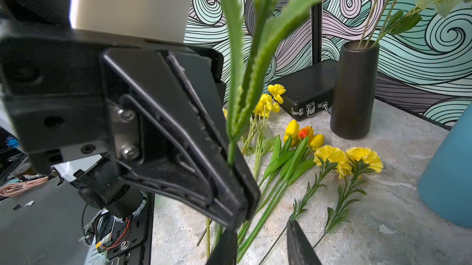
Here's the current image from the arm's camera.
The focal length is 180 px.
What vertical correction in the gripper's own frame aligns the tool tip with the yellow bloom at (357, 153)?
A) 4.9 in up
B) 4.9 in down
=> B
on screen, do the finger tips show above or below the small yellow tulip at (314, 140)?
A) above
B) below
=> B
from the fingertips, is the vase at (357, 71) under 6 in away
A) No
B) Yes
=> A
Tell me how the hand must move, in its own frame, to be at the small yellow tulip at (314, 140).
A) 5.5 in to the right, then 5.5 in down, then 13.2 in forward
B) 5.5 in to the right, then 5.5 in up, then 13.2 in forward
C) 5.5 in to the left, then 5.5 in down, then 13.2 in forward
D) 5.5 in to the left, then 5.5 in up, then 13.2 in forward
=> A
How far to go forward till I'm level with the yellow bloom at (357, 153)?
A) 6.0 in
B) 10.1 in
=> B
